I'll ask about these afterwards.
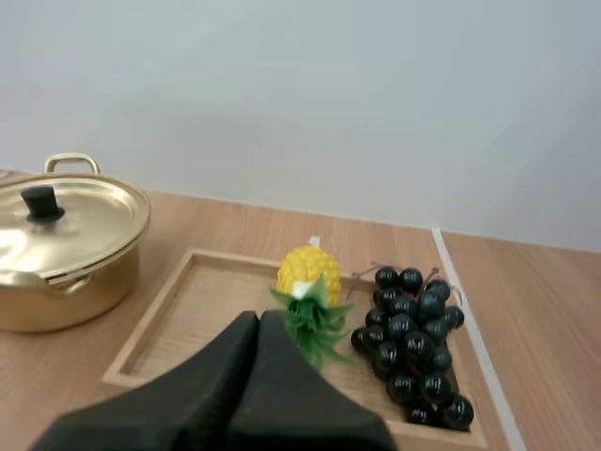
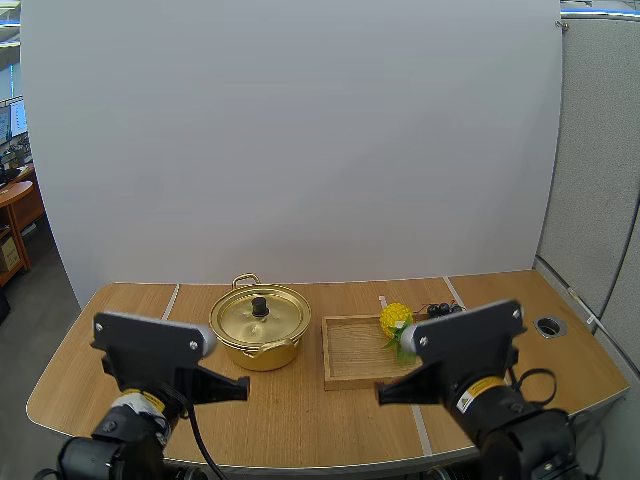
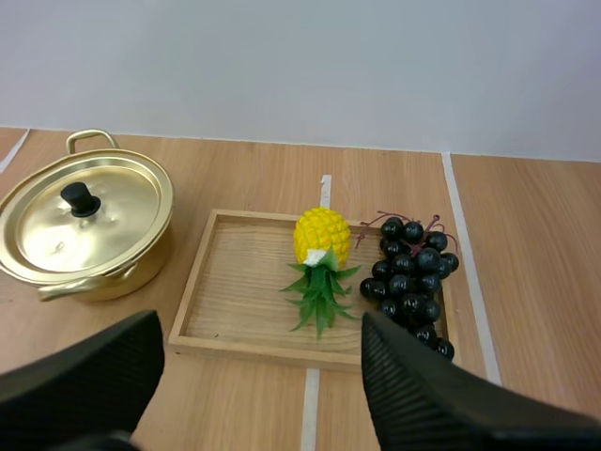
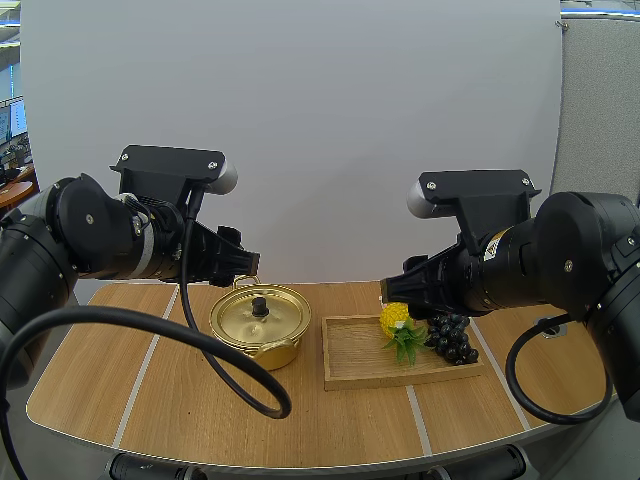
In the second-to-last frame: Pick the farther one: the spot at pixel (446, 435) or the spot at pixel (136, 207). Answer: The farther one is the spot at pixel (136, 207).
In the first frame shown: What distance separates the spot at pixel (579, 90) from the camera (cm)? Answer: Its depth is about 39.5 centimeters.
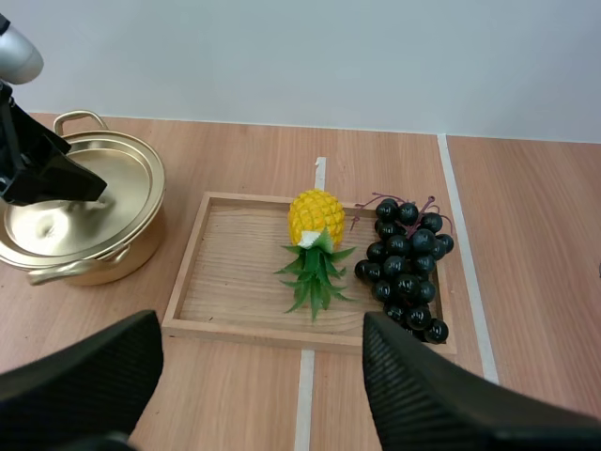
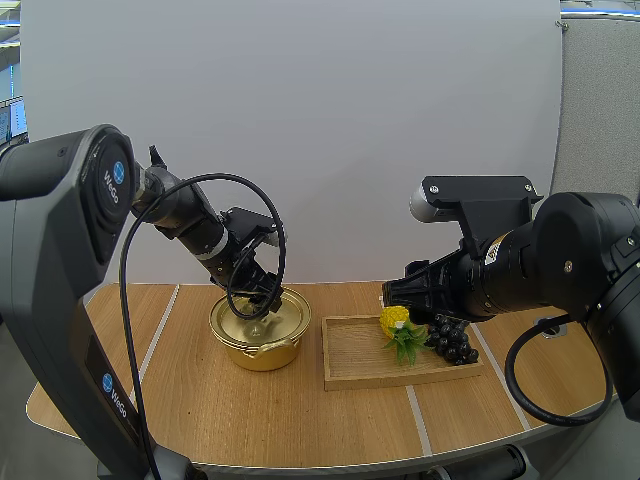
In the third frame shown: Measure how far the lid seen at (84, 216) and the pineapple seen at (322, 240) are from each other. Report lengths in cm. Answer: Around 22.8 centimeters, point to point.
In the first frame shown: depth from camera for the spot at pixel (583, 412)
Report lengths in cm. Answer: 29.2 centimeters.
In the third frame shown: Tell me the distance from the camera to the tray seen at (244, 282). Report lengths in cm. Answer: I'd estimate 38.2 centimeters.
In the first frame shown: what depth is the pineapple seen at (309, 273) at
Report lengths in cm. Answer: Approximately 30.0 centimeters.
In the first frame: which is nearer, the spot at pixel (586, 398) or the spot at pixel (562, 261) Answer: The spot at pixel (586, 398) is nearer.
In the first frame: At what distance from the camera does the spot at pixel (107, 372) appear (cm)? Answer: Roughly 25.2 centimeters from the viewpoint.
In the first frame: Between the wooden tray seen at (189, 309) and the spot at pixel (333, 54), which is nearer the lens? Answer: The wooden tray seen at (189, 309) is closest.
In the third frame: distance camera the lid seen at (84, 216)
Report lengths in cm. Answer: Estimated at 34.6 centimeters.
